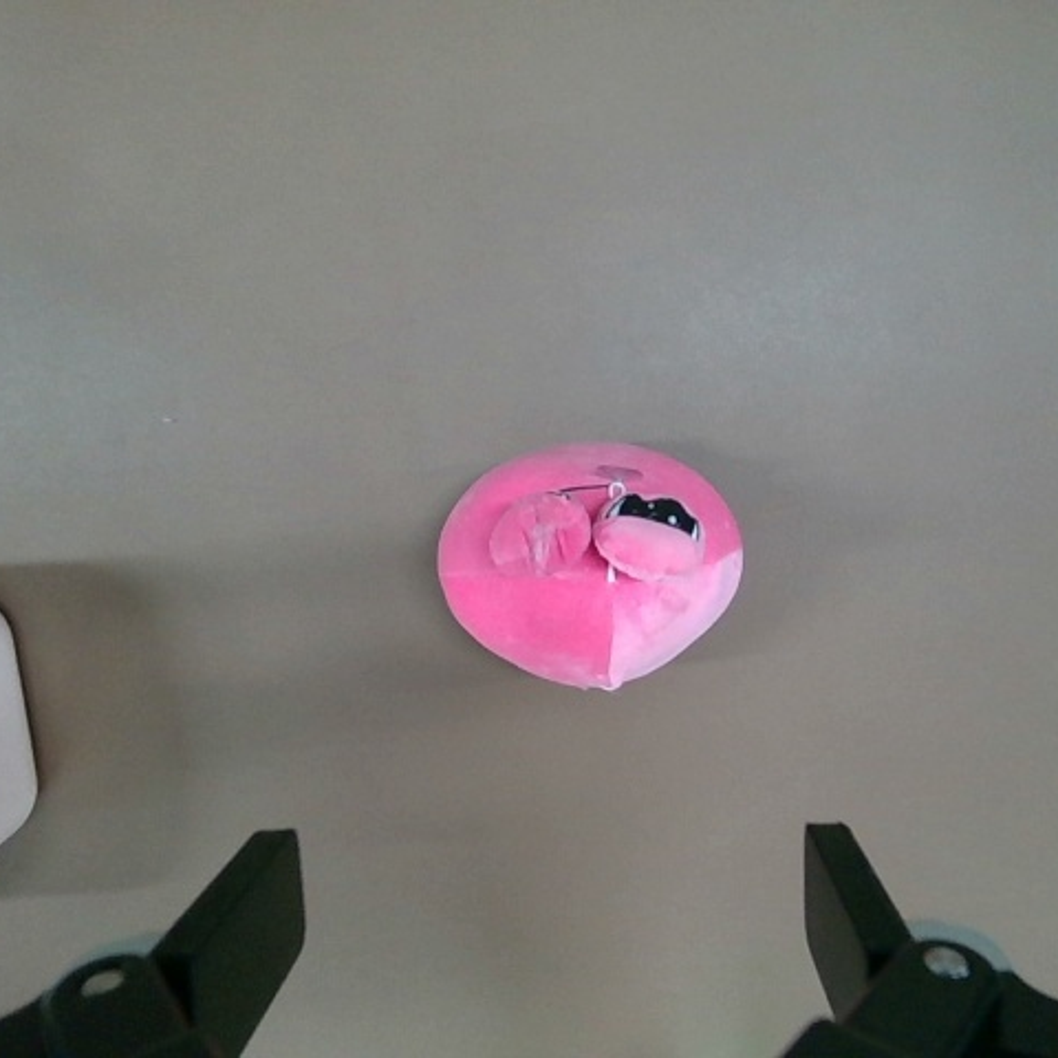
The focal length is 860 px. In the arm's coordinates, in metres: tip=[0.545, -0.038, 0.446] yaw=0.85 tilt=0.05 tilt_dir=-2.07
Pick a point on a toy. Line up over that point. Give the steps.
Toy: pixel (591, 565)
Where the gripper would land: (610, 577)
Gap right in the image ≈ -0.010 m
Gap up in the image ≈ 0.006 m
Image right, in the arm's axes = (cos(yaw), sin(yaw)) = (cos(0.85), sin(0.85)) = (0.660, 0.751)
Image up, in the arm's axes = (-sin(yaw), cos(yaw)) = (-0.751, 0.660)
Move = gap right × image right + gap up × image up = -0.010 × (0.660, 0.751) + 0.006 × (-0.751, 0.660) = (-0.011, -0.004) m
Target = tip + move = (0.545, -0.038) + (-0.011, -0.004) = (0.534, -0.042) m
Length of the move = √((-0.011)² + (-0.004)²) = 0.012 m
Lined up already (within 0.02 m)? 0.012 < 0.02, so yes
